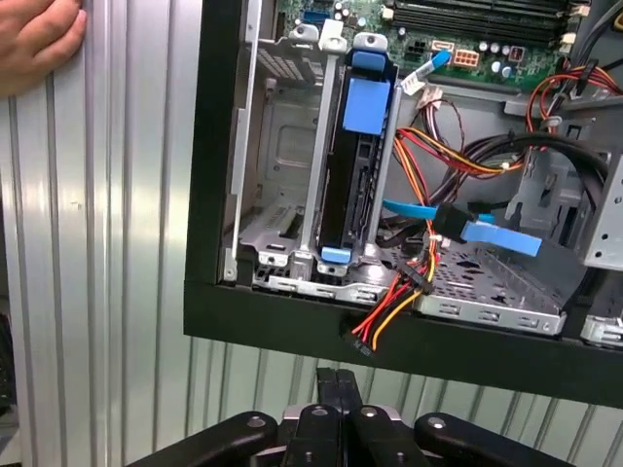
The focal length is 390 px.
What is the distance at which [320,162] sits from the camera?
21.3 centimetres

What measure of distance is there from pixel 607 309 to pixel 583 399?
5.5 cm

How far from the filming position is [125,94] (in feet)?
1.206

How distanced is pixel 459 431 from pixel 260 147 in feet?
1.002

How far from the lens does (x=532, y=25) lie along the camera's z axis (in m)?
0.301

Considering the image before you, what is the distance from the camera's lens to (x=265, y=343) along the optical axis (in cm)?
22.4

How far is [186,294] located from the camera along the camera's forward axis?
21.9 centimetres

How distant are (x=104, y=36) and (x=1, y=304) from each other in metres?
0.435

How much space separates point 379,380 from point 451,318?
234 millimetres

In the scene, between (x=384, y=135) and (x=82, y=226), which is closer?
(x=384, y=135)

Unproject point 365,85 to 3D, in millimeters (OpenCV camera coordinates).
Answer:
(28, -79, 198)

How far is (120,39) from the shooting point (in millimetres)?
354

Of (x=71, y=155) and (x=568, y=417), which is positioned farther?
(x=568, y=417)

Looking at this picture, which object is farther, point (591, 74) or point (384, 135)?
point (591, 74)

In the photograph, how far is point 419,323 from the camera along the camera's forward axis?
0.213 metres

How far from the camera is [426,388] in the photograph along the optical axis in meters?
0.425

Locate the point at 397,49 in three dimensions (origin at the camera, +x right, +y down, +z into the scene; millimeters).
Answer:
(72, -157, 318)
